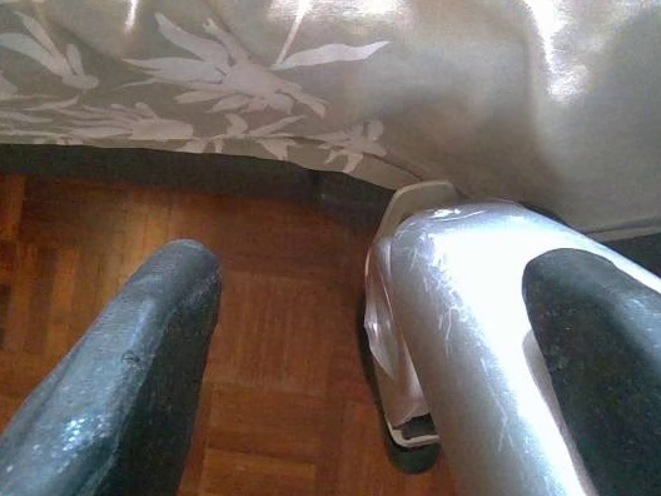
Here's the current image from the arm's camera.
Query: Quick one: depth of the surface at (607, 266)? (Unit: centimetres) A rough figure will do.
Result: 9 cm
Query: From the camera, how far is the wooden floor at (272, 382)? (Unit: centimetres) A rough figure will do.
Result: 60 cm
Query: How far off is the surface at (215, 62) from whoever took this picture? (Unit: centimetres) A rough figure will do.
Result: 21 cm
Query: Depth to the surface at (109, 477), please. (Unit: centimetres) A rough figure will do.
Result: 6 cm
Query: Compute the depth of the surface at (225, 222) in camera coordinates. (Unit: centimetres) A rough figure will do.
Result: 60 cm
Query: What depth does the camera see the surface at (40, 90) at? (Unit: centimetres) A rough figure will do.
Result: 24 cm
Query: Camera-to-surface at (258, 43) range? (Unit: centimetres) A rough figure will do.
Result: 18 cm
